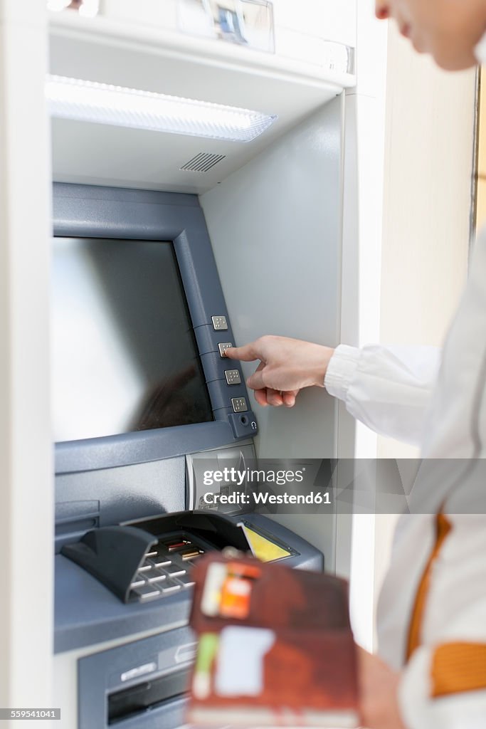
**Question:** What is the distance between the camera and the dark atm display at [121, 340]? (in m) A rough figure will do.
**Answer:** 1.22 meters.

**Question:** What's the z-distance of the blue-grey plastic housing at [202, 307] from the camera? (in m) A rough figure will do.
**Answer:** 1.29 meters.

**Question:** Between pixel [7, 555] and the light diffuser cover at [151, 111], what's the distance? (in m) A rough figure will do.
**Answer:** 0.55 meters.

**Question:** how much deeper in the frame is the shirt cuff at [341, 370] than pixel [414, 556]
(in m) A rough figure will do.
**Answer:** 0.28 meters.

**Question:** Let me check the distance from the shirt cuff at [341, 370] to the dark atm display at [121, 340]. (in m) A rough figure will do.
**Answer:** 0.30 meters.

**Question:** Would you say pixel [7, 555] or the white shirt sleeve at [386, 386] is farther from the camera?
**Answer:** The white shirt sleeve at [386, 386].

